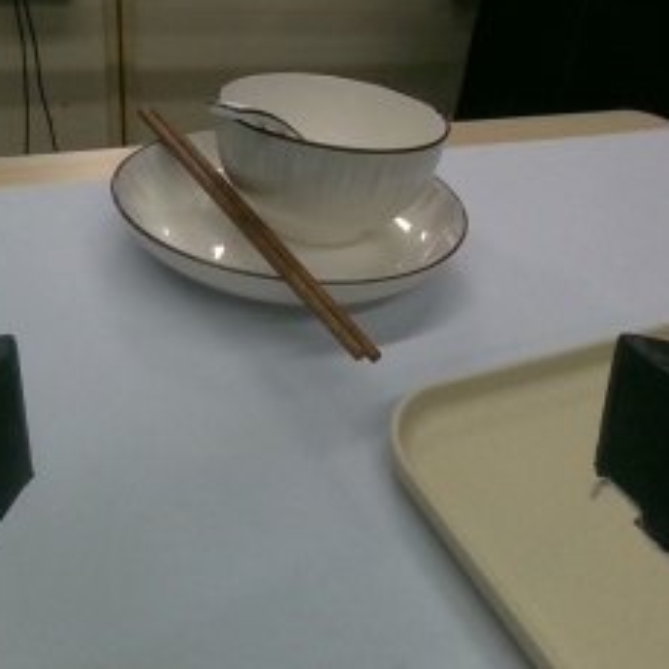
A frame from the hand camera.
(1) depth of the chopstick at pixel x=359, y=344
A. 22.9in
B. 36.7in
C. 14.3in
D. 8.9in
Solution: D
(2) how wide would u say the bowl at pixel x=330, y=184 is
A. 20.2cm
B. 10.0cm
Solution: B
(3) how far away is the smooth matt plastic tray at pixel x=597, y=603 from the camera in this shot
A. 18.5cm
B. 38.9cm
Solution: A
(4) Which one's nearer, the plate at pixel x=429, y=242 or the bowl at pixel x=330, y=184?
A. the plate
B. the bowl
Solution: B
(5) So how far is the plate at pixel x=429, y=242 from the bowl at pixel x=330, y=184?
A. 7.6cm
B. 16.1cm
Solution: A
